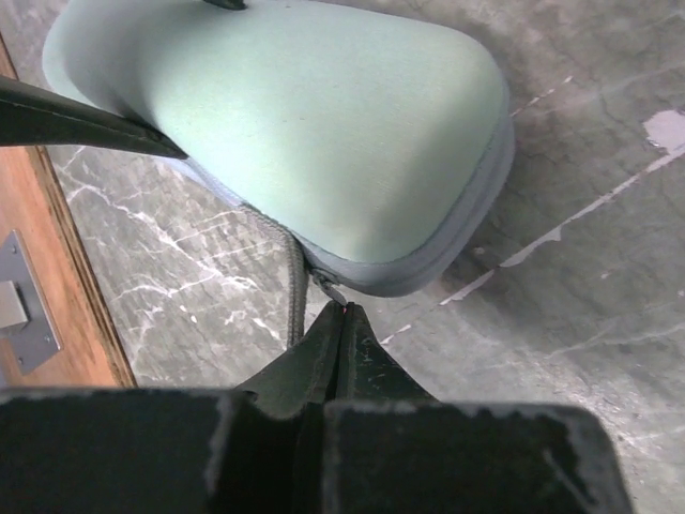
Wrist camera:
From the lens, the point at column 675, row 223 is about 12 cm away.
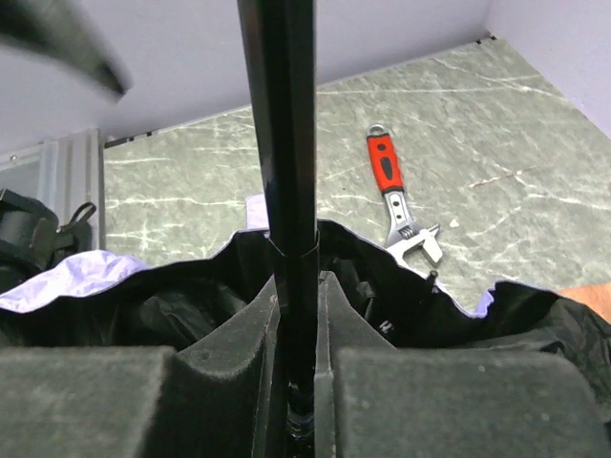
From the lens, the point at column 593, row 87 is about 57 cm away.
